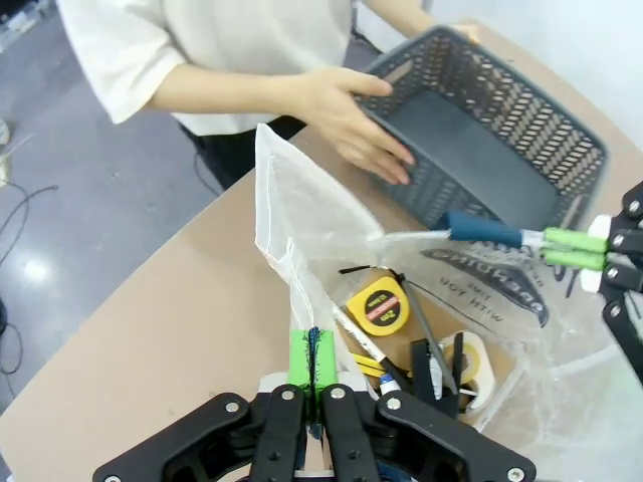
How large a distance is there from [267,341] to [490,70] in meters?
0.461

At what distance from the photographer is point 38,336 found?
1256mm

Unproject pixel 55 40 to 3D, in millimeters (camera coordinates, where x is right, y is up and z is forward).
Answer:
(-2036, 1641, 2002)

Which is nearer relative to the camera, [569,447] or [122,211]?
[569,447]

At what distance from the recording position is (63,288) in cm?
133.3

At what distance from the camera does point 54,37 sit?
6.628ft

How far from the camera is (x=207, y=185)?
148.6 cm

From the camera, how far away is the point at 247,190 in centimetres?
47.1

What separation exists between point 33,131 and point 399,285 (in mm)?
2318

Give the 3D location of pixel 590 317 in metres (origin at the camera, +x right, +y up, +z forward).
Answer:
(0.394, -0.099, 0.407)

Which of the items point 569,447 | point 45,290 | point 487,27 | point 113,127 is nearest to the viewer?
point 569,447

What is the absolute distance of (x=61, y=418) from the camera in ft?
1.204

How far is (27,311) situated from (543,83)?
1996 mm

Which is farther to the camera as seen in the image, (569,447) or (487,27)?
(487,27)

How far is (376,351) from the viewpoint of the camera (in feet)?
1.300

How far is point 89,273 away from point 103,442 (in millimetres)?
1224

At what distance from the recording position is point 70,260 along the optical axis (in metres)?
1.377

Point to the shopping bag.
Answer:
[332, 231]
